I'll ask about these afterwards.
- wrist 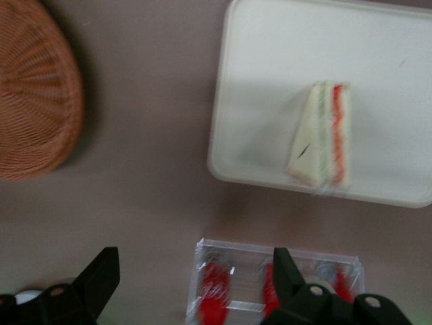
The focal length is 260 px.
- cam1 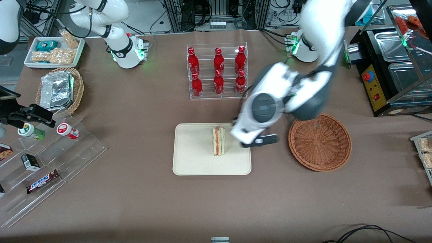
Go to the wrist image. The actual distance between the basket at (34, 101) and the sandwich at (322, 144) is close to 42 cm.
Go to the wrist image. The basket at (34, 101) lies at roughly 40 cm from the camera.
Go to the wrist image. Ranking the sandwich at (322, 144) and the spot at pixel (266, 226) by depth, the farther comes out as the spot at pixel (266, 226).
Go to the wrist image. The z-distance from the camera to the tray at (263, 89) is 37 cm.
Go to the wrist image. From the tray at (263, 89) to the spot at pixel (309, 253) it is 33 cm.
